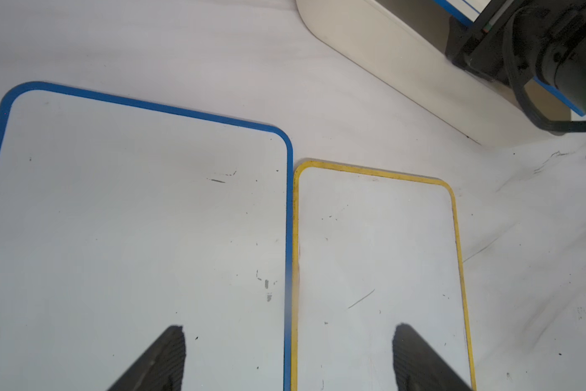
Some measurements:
Input: How far do the fingertips need to slide left or right to match up with the yellow-framed whiteboard at (375, 269)? Use a full sentence.
Output: I need to move sideways to line up with the yellow-framed whiteboard at (375, 269), and the move is 83 millimetres to the right.
Input: In a straight line, how far is the blue-framed whiteboard at (120, 243) from the fingertips? Use a full sentence.
Output: Measured from the fingertips, the blue-framed whiteboard at (120, 243) is 162 millimetres away.
Input: how far ahead along the gripper direction is the yellow-framed whiteboard at (375, 269)
Use a full sentence.
Output: Ignoring sideways offset, the yellow-framed whiteboard at (375, 269) is ahead of the fingertips along the gripper's axis by 149 millimetres.
